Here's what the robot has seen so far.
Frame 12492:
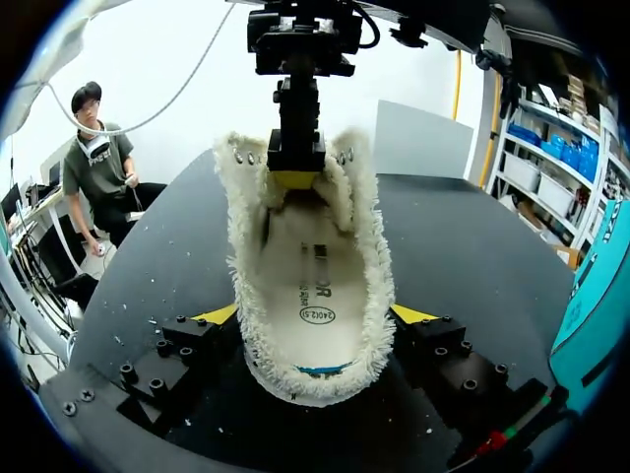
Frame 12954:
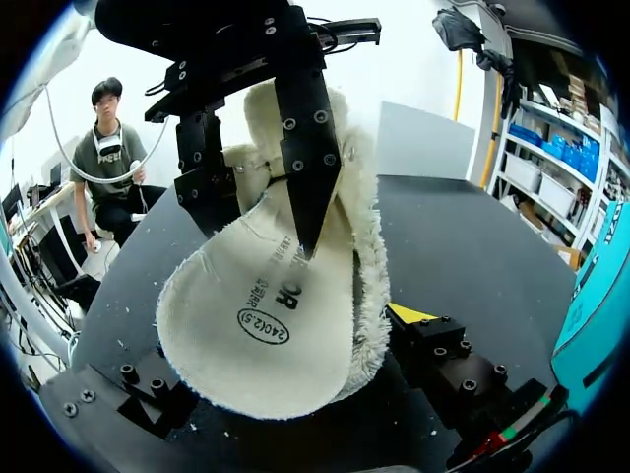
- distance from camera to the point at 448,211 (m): 0.26
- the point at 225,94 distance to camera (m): 0.09
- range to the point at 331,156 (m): 0.08
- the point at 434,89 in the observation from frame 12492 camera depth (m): 1.20
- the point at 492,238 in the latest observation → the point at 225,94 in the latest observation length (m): 0.33
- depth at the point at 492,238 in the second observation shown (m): 0.21
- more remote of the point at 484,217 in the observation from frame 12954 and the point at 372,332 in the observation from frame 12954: point at 484,217 in the observation from frame 12954
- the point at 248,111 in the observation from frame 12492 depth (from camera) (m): 1.18
